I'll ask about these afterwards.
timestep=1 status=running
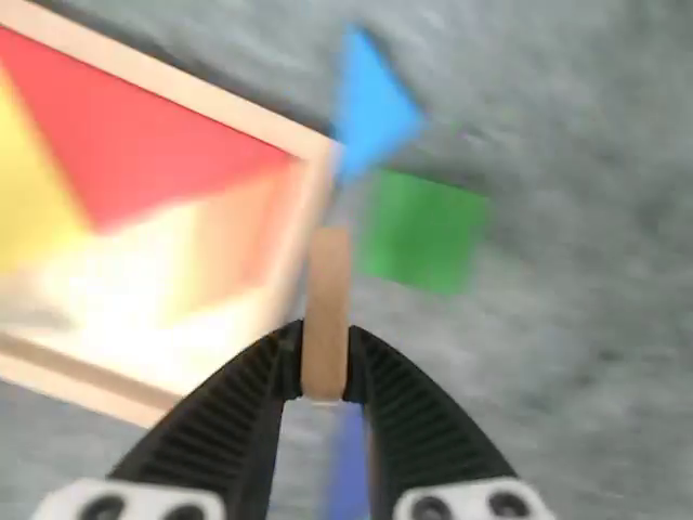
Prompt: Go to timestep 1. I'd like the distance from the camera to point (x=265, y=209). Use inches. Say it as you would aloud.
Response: Six inches.

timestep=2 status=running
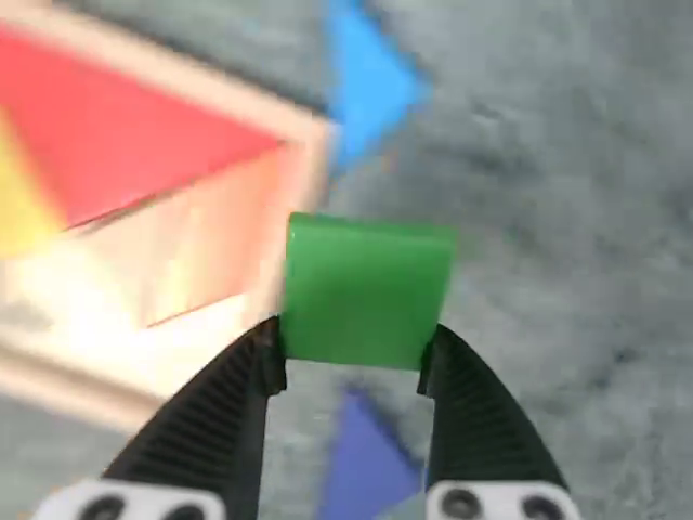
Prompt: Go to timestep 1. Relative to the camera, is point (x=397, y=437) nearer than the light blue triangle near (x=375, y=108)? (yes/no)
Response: Yes.

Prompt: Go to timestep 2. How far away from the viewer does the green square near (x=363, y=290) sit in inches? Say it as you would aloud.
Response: Five inches.

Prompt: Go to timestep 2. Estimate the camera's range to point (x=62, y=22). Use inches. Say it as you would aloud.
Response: Five inches.

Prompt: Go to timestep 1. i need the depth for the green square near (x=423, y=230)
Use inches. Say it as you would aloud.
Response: Six inches.

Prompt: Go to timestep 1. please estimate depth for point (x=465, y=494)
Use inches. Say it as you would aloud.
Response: Three inches.

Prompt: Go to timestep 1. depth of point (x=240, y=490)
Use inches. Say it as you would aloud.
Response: Three inches.

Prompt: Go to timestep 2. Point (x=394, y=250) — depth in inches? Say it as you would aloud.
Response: Four inches.

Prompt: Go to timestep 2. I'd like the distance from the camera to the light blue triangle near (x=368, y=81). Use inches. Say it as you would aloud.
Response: Five inches.

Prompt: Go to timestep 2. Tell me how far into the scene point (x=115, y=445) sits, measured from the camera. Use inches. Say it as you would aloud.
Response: Seven inches.

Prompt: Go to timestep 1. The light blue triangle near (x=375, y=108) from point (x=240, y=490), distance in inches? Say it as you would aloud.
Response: Four inches.

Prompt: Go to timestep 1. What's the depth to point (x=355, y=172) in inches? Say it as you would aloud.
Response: Six inches.

